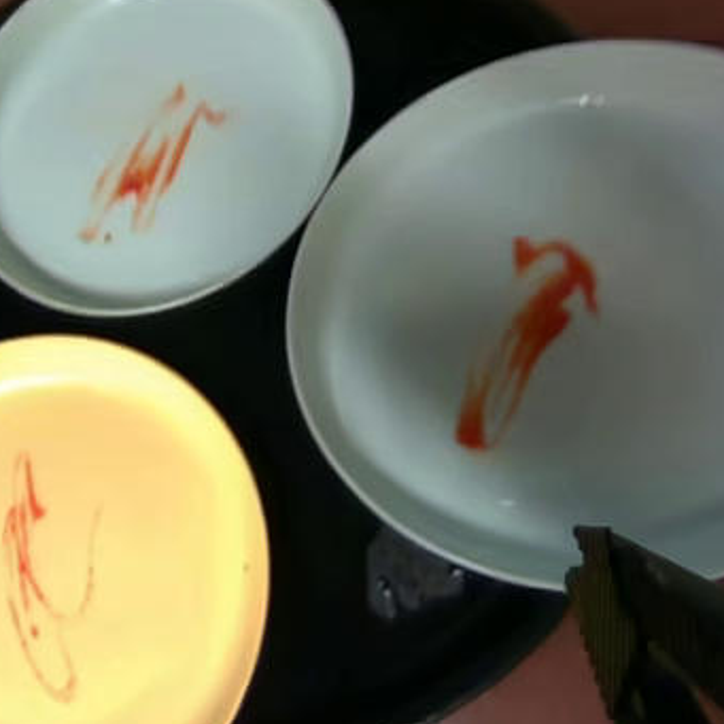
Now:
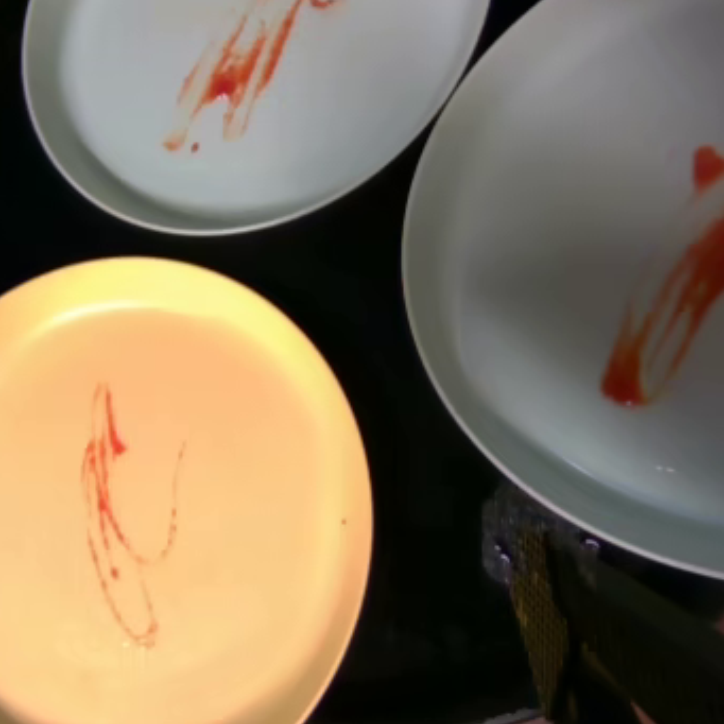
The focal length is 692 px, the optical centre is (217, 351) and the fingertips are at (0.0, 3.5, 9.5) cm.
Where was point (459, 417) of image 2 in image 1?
[340, 468]
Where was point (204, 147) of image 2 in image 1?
[116, 238]
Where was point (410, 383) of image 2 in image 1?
[300, 441]
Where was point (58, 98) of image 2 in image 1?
out of view
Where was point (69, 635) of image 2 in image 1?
out of view
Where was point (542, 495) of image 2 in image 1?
[415, 534]
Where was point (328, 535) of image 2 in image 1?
[230, 583]
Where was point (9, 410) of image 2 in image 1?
out of view
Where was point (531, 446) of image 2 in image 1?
[402, 491]
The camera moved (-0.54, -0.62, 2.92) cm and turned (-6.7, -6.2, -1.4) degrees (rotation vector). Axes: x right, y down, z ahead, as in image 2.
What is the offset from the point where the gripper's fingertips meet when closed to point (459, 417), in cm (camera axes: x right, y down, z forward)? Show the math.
In image 1: (340, 468)
Lens distortion: small
Without the rotation = (340, 468) rotated by (6.7, 6.2, 1.4) degrees = (415, 392)
Shift in x = 415 - 459 = -44 px
Pixels from centre = 415 - 217 = 198 px
Depth = (focal length * move right - pixels from centre * move ahead) / shift = (692 * (-0.54) - 198 * 2.92) / (-44) = (-373.68 - 578.16) / (-44) = -951.84 / (-44) = 21.6 cm
Right of the camera = (x - centre x) * depth / focal length = (459 - 217) * 21.6 / 692 = 7.6 cm
Down from the camera = (y - centre y) * depth / focal length = (417 - 351) * 21.6 / 692 = 2.1 cm
From the fingertips = (right, down, depth) - fingertips = (7.6, 2.1, 21.6) - (0.0, 3.5, 9.5) = (7.6, -1.4, 12.1) cm
Between the fingers? no
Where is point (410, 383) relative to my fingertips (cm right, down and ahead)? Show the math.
In image 1: (300, 441)
Lens distortion: small
Without the rotation = (300, 441) rotated by (6.7, 6.2, 1.4) degrees = (375, 363)
Shift in x = 375 - 410 = -35 px
Pixels from centre = 375 - 217 = 158 px
Depth = (focal length * move right - pixels from centre * move ahead) / shift = (692 * (-0.54) - 158 * 2.92) / (-35) = (-373.68 - 461.36) / (-35) = -835.04 / (-35) = 23.9 cm
Right of the camera = (x - centre x) * depth / focal length = (410 - 217) * 23.9 / 692 = 6.7 cm
Down from the camera = (y - centre y) * depth / focal length = (383 - 351) * 23.9 / 692 = 1.1 cm
From the fingertips = (right, down, depth) - fingertips = (6.7, 1.1, 23.9) - (0.0, 3.5, 9.5) = (6.7, -2.4, 14.4) cm
Between the fingers? no
